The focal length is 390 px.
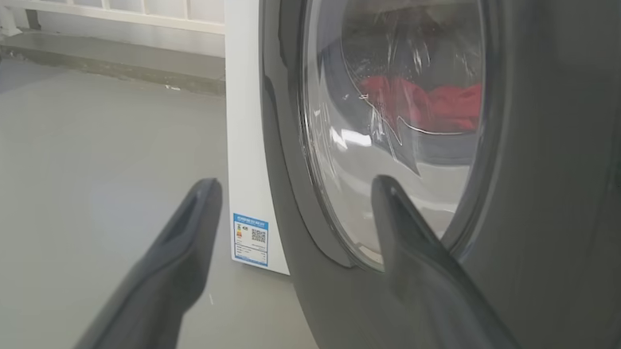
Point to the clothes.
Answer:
[423,102]

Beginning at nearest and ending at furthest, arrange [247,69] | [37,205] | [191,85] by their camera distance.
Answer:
1. [247,69]
2. [37,205]
3. [191,85]

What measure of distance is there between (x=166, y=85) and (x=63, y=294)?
2.653ft

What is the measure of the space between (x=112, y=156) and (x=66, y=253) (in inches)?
11.84

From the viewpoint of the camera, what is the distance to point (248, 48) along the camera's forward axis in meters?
0.493

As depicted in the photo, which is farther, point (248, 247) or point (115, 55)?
point (115, 55)

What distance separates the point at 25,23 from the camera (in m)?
1.363

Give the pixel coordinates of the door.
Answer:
[582,87]

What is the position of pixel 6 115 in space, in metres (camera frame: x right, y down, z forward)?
(-0.806, -0.155, 0.972)

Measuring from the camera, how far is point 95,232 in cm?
69.3

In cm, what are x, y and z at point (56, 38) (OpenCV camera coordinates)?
(-93.1, -49.9, 134.3)

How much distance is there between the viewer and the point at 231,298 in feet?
2.081

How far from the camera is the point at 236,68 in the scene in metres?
0.514

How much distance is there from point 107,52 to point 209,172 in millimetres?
741

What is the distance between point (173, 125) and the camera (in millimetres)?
1036

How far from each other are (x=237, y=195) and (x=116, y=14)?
3.388 feet

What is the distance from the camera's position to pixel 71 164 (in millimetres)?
838

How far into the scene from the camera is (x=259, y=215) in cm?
62.9

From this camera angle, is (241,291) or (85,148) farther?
(85,148)
